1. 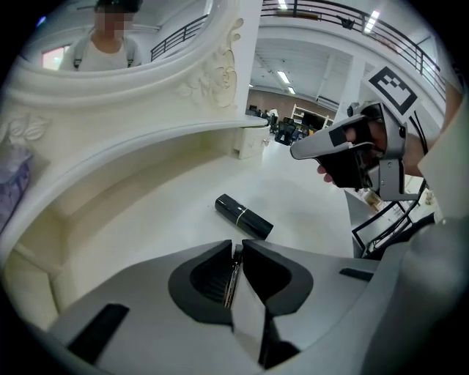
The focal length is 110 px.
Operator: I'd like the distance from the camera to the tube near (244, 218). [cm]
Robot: Estimated at 12.2 centimeters.
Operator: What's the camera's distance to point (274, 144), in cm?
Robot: That's 43.0 centimeters.
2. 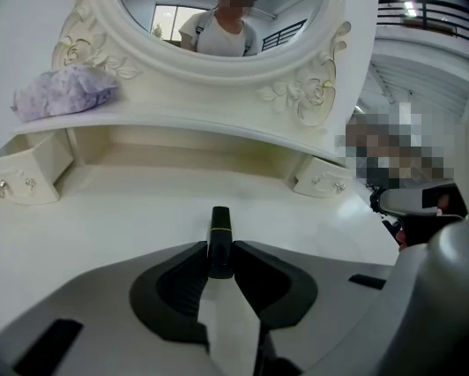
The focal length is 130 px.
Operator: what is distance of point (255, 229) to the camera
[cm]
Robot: 16.4 centimeters or so.
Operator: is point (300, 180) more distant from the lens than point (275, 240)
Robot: Yes
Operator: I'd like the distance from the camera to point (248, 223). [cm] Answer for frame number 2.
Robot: The depth is 16.8 centimeters.
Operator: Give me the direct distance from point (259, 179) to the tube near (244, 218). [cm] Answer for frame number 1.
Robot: The distance is about 11.6 centimeters.
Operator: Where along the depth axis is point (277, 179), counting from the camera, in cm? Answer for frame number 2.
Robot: It's roughly 27.3 centimeters from the lens.
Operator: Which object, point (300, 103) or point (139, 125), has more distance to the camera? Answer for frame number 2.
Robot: Point (300, 103) is further away.
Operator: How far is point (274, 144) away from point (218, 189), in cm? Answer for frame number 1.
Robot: Looks like 36.4 centimeters.
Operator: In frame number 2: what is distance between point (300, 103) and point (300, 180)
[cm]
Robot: 18.3 centimeters or so.
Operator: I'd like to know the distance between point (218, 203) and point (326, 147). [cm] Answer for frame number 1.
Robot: ~14.8 centimeters
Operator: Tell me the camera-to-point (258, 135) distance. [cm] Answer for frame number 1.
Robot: Estimated at 25.6 centimeters.
